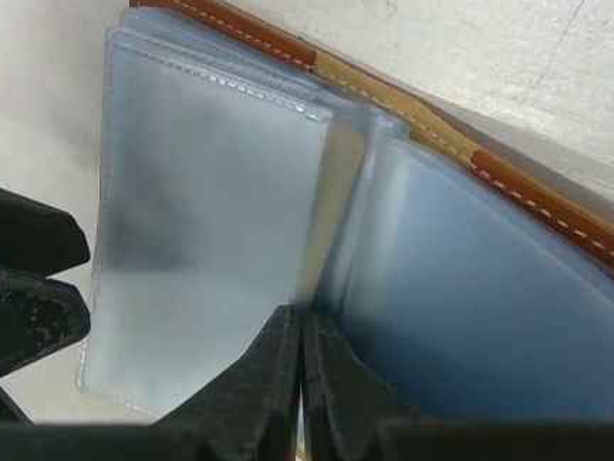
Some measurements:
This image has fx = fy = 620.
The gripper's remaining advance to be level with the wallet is 1.1 centimeters.
